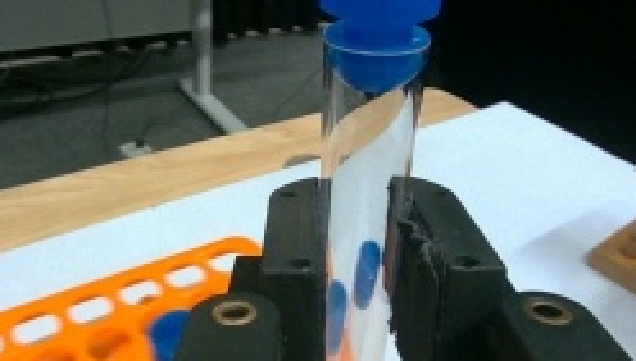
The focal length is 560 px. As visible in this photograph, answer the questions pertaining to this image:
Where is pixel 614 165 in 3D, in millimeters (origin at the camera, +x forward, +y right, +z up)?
(513, 270, 14)

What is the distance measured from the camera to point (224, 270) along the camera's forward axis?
28.7cm

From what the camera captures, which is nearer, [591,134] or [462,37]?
[591,134]

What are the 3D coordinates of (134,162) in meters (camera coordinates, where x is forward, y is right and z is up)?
(0.462, -0.153, 0.015)

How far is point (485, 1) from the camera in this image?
1.26m

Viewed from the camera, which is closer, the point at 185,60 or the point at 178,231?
the point at 178,231

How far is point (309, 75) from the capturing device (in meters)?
2.22

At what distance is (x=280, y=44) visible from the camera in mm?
2446

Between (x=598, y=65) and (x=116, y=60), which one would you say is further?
(x=116, y=60)

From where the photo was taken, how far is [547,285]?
36.1 centimetres

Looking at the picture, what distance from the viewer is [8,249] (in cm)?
35.5

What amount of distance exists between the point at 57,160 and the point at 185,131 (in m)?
0.39

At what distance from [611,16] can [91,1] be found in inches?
51.55

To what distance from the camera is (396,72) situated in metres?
0.07

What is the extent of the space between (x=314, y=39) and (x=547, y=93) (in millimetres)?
1540

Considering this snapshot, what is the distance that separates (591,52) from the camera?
106.0 centimetres

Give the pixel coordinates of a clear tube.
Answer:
[368,234]

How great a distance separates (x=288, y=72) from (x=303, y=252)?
85.61 inches
